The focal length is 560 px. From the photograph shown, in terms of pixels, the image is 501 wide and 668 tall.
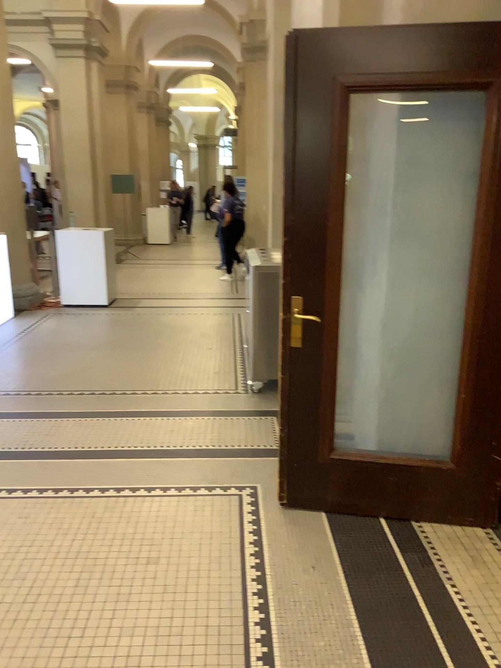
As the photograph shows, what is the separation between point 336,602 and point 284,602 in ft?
0.67

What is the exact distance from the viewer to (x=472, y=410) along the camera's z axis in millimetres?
2504

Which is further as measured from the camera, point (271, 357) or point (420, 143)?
point (271, 357)

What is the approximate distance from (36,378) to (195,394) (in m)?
1.38

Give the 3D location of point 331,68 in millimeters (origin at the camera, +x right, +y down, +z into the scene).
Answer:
(324, -1072, 2260)

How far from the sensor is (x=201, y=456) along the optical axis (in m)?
3.31

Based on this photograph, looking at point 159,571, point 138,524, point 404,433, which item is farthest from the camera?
point 404,433

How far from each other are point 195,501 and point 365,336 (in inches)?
47.5

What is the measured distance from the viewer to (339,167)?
2.35 meters

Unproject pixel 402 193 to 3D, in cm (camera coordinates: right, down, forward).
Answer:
(69, -63, 255)

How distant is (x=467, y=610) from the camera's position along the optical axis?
2.10 m

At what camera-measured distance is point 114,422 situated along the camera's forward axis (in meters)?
3.76

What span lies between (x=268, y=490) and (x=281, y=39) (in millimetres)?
2144

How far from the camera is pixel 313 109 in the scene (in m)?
2.31

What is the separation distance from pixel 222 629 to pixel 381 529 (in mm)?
931

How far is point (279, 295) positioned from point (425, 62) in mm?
1126

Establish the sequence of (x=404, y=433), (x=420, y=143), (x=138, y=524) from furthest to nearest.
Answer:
(x=404, y=433) → (x=138, y=524) → (x=420, y=143)

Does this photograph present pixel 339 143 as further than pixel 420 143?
No

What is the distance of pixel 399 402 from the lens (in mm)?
2811

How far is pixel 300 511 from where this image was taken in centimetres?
275

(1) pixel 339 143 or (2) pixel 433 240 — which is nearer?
(1) pixel 339 143

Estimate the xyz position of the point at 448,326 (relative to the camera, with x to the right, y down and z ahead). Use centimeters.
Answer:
(94, -3, 265)

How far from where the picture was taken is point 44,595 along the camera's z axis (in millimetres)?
2191
